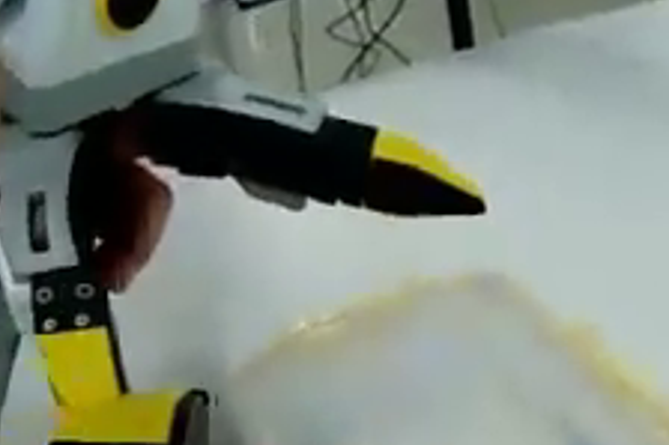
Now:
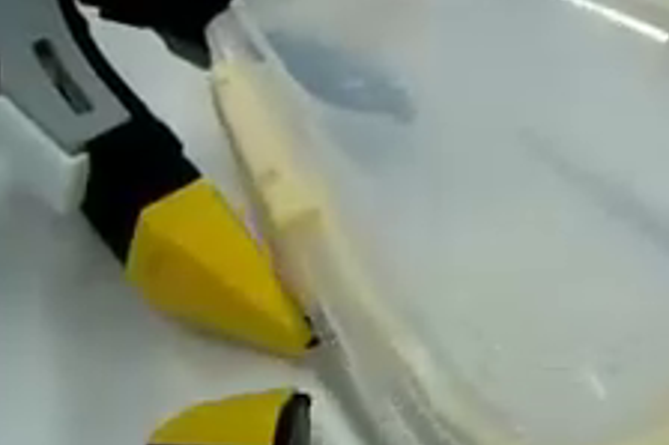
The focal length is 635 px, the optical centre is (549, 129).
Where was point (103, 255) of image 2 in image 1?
hidden
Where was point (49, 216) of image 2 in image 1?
hidden
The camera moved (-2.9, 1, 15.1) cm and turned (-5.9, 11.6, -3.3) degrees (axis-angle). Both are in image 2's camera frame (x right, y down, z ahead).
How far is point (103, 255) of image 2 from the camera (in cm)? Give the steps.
Same point in image 1: hidden, so can't triangulate
Estimated depth ≈ 16.9 cm
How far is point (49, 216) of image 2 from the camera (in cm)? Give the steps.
Same point in image 1: hidden, so can't triangulate
Estimated depth ≈ 18.3 cm
